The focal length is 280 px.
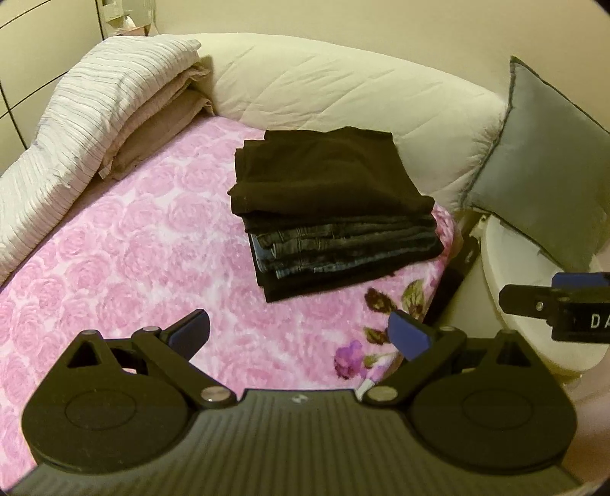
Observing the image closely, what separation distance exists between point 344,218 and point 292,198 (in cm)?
9.4

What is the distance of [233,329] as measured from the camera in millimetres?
453

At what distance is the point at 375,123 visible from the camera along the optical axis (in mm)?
650

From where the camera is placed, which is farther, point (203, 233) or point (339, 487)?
point (203, 233)

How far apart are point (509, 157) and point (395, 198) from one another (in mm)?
340

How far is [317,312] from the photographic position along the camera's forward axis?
47.3 centimetres

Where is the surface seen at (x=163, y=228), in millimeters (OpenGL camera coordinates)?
(-323, 49, -605)

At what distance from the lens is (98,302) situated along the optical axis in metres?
0.478

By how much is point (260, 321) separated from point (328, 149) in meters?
0.349

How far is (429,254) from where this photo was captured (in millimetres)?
511

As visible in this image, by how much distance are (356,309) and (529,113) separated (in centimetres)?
58.9

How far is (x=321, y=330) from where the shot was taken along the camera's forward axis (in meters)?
0.450

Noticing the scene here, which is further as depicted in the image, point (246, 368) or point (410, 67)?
point (410, 67)

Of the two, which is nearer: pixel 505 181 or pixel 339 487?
pixel 339 487

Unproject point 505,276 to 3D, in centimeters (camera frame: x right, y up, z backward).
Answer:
(42.3, -5.5, -48.9)

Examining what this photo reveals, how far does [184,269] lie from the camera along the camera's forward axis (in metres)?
0.537

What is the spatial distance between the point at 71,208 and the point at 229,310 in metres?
0.632

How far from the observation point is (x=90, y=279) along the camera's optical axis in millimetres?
511

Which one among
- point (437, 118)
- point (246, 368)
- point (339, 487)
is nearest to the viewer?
point (339, 487)

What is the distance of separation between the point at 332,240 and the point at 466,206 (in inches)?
16.24

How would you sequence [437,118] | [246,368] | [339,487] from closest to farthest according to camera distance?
[339,487] → [246,368] → [437,118]

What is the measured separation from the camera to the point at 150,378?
0.062m

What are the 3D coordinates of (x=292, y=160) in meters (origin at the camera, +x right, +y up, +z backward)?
(-0.022, 0.174, -0.539)
